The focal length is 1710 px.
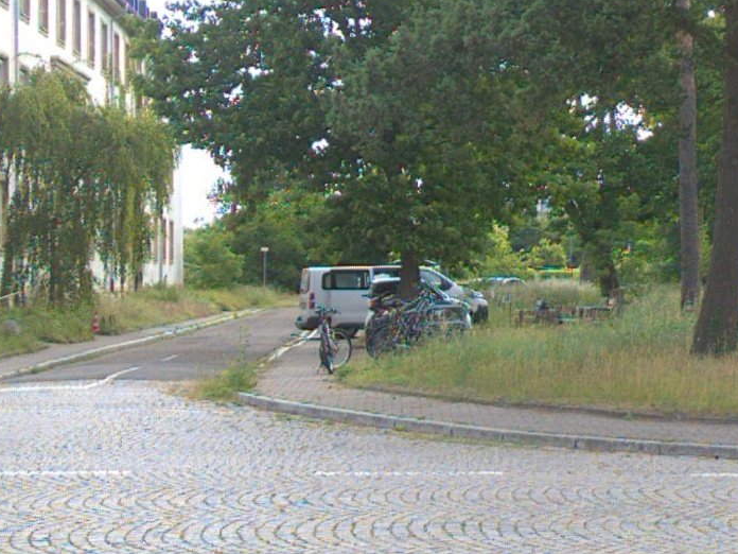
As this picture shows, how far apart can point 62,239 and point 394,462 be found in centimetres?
3477

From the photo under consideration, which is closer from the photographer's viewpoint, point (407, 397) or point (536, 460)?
point (536, 460)

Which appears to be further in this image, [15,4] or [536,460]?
[15,4]

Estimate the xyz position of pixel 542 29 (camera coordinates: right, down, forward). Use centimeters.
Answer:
(214, -292, 2107)

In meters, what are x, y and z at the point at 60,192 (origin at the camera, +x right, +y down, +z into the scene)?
(-8.39, -2.20, 48.00)

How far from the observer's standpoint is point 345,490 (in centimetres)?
1237

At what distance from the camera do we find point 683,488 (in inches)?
480

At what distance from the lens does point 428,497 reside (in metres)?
11.9

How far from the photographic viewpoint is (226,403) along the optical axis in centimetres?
2222

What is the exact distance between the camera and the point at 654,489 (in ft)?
39.8

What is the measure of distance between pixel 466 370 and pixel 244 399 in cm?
301

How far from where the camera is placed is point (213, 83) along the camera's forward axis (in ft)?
122

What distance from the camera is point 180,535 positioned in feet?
33.5

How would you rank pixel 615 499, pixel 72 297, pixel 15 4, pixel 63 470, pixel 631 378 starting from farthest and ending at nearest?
1. pixel 15 4
2. pixel 72 297
3. pixel 631 378
4. pixel 63 470
5. pixel 615 499

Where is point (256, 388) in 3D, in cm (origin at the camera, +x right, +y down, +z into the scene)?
(-158, 151, 2458)

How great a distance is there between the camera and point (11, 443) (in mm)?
16574

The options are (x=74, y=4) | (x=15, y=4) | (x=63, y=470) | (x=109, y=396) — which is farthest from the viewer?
(x=74, y=4)

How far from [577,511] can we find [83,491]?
12.0 feet

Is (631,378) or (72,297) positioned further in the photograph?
(72,297)

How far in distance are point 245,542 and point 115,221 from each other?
38.6 metres

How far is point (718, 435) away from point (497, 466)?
3.62m

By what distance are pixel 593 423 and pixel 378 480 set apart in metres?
5.30

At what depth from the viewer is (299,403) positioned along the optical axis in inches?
826
